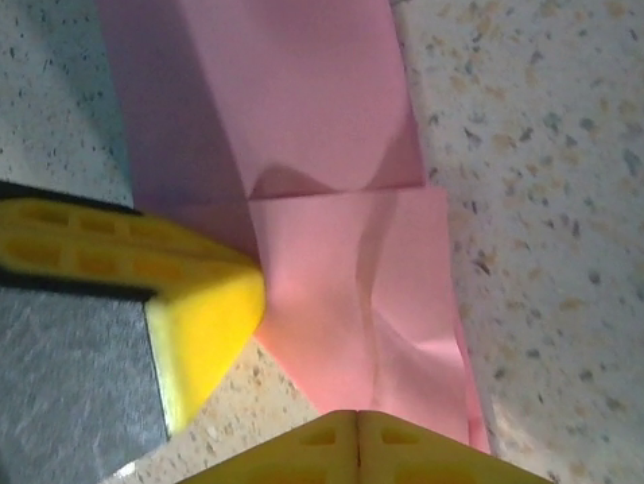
**Question:** From the camera's point of view, is the spot at (235,279) more than 51 mm away?
**Answer:** yes

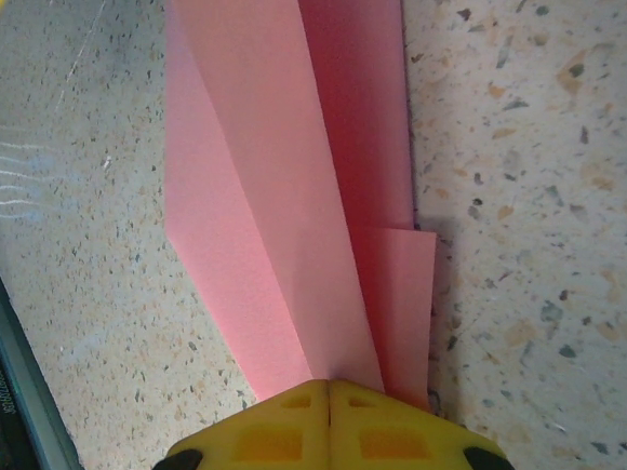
**Question:** From the camera's point of view, is the spot at (470,391) more than 200 mm away?
**Answer:** no

